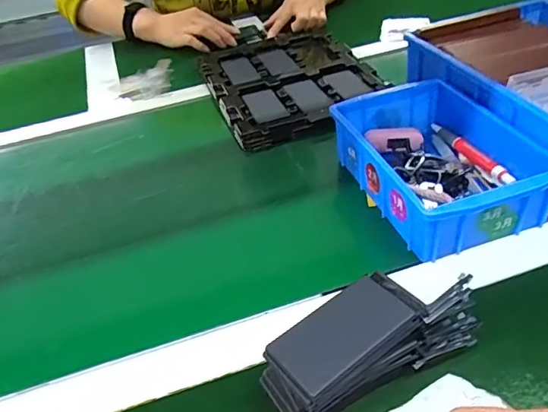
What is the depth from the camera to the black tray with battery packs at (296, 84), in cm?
70.6
